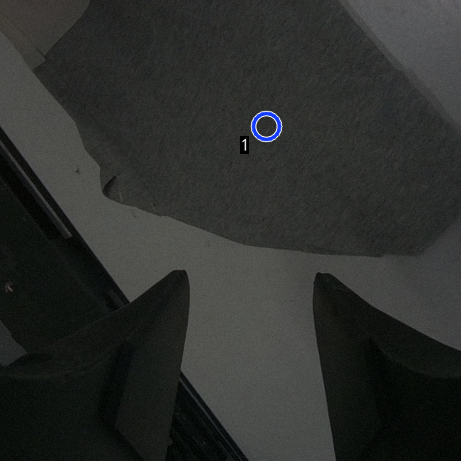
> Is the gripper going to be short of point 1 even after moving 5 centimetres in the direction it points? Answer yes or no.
yes
